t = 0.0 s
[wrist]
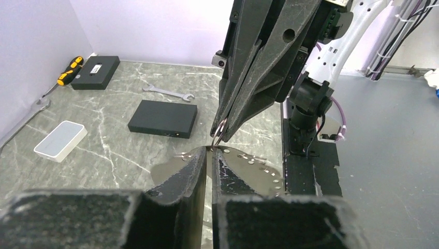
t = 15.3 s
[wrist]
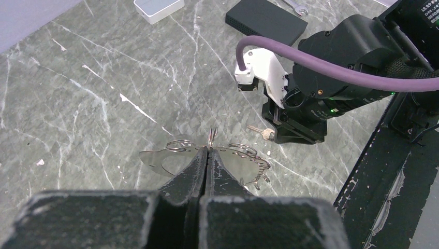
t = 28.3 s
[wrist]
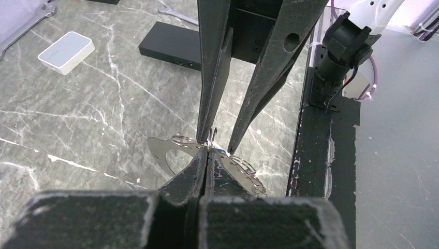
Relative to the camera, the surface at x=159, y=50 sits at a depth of 0.512 m.
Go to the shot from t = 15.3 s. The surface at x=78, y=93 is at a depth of 0.439 m.
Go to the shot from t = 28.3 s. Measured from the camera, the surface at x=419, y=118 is 0.488 m away.
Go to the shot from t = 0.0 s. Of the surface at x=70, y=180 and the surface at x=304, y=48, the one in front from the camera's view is the surface at x=304, y=48.
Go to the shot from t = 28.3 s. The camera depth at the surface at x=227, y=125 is 0.454 m.
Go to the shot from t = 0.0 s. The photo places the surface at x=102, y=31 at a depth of 0.794 m.
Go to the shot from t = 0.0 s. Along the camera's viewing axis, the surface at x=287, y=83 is 0.192 m out.
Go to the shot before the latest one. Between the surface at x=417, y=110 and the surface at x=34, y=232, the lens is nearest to the surface at x=34, y=232.
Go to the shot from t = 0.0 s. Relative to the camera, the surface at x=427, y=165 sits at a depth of 0.507 m.
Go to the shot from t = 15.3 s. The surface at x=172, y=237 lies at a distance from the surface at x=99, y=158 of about 0.397 m.
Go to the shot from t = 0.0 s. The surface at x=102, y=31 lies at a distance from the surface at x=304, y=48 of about 0.833 m.
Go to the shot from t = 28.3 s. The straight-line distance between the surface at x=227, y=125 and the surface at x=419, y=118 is 0.426 m.
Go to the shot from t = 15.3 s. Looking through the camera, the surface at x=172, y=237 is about 0.047 m away.
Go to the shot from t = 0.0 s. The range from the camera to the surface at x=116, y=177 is 0.493 m.
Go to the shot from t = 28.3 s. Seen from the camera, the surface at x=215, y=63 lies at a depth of 0.131 m.
